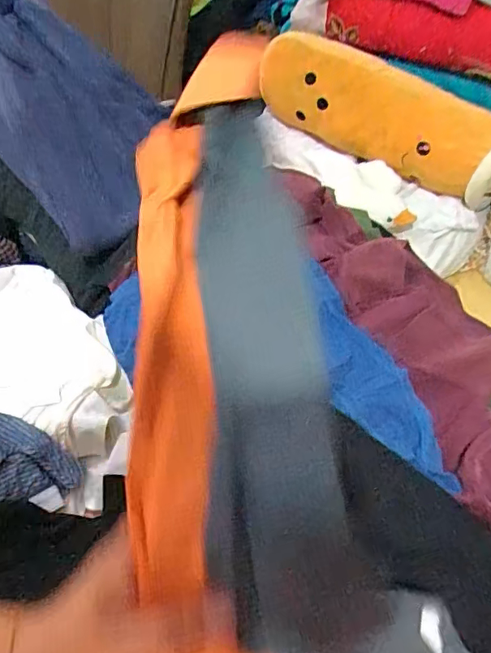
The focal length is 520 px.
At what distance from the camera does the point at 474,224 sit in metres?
1.07

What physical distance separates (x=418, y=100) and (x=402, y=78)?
0.06m

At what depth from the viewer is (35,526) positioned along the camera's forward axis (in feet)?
2.23

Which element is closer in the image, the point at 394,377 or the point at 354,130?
the point at 394,377

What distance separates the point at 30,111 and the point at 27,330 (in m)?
0.34

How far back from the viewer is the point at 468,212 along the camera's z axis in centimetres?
107.8

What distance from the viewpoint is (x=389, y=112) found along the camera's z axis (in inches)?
44.20

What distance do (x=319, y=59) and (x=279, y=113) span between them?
5.62 inches

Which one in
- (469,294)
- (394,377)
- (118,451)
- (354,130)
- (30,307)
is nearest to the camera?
(394,377)

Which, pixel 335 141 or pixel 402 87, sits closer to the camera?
pixel 402 87

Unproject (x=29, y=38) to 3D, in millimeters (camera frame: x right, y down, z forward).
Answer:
(-328, -437, 786)

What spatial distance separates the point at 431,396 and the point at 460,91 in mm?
762

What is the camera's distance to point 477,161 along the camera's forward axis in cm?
107.6

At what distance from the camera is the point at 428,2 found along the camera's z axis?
3.537ft

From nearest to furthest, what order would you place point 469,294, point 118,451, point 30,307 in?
1. point 118,451
2. point 30,307
3. point 469,294

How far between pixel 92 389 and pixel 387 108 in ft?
2.77

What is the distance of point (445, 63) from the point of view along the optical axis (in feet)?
3.68

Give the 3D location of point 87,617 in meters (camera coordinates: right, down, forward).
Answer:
(-0.080, 0.147, 0.257)

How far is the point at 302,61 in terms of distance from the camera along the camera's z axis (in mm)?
1176

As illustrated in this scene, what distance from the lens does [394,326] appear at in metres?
0.60

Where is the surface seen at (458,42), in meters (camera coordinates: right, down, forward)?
(0.430, -0.574, 1.086)

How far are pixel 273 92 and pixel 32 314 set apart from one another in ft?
2.56

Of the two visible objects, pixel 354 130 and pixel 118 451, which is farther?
pixel 354 130
